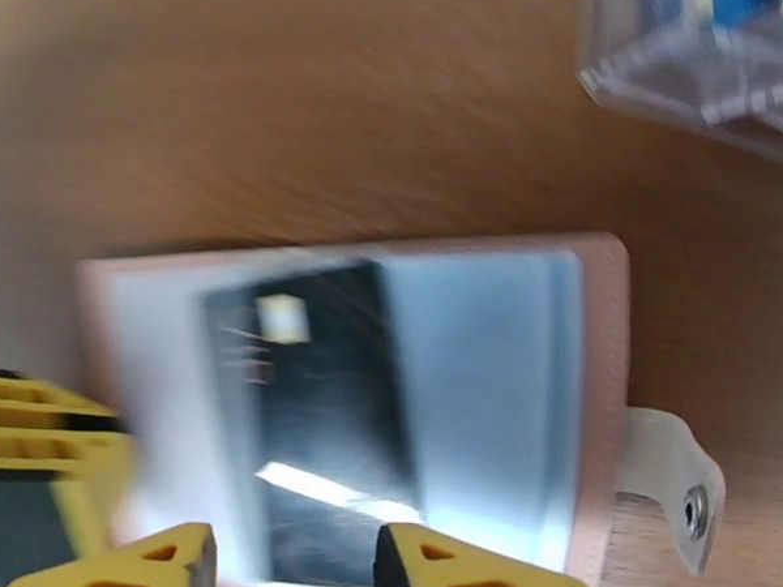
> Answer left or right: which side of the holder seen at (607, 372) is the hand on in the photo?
Left.
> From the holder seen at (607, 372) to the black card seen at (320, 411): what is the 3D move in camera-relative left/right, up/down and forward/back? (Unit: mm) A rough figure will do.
Left by 68 mm; down by 13 mm; forward by 26 mm.
